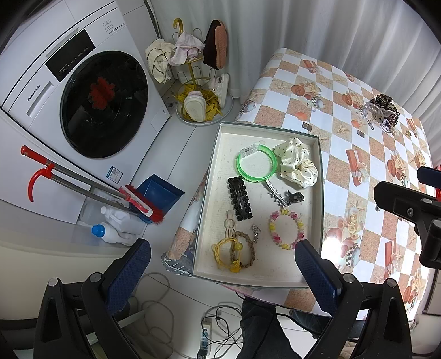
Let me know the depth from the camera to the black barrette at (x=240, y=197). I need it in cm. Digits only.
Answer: 30.9
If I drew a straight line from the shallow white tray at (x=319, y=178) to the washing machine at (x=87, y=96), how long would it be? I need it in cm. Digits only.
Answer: 78.4
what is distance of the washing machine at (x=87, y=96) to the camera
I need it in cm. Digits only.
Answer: 46.9
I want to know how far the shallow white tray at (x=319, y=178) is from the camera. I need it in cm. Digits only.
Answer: 29.4
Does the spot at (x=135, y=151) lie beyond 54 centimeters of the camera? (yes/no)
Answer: yes
